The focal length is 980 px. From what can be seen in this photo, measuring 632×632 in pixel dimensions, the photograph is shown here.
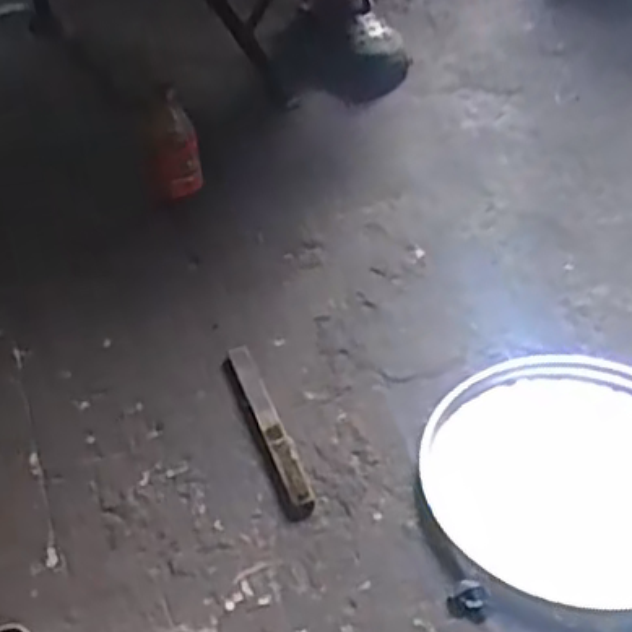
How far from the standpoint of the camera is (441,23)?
65.26 inches

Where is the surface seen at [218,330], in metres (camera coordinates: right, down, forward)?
(-0.114, 0.017, 1.149)

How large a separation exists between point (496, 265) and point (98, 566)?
0.608 meters

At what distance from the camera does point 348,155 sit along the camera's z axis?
1540mm

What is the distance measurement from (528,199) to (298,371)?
0.411 m

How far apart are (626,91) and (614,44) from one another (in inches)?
6.64

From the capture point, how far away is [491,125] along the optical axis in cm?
143.0

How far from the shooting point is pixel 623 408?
100.0 cm

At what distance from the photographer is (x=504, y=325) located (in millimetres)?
1163

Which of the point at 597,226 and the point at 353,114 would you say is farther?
the point at 353,114

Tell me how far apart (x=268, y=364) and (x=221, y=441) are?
11.9 cm

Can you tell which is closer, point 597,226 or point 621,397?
point 621,397

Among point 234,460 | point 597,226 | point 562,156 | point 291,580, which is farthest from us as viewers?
point 562,156

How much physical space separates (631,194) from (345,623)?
2.481 ft

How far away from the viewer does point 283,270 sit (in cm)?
121.3

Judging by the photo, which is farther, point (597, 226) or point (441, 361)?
point (597, 226)

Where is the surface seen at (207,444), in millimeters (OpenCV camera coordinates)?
(-112, 132, 1008)

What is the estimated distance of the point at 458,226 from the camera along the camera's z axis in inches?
50.16

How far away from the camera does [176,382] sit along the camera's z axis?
108.3 centimetres

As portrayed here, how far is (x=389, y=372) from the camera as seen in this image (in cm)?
110.3

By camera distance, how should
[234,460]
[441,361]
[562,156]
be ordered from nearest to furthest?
[234,460], [441,361], [562,156]

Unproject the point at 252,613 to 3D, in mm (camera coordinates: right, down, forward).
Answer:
(-56, 266, 878)

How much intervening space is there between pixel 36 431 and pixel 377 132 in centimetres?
74.5
